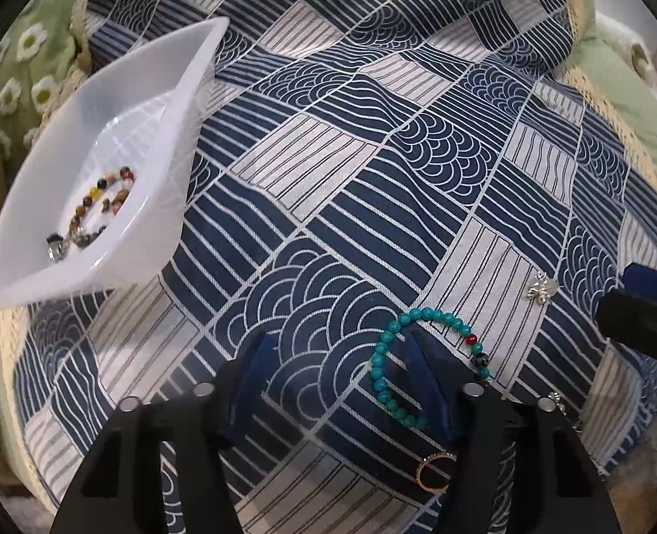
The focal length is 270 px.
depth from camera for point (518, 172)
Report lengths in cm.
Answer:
16.0 cm
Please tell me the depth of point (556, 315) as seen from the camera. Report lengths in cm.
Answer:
12.0 cm
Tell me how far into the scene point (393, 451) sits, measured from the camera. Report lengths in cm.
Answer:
10.3 cm
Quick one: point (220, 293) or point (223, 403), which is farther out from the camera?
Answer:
point (220, 293)
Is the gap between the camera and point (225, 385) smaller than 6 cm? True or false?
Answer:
false
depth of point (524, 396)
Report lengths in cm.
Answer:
10.7 cm
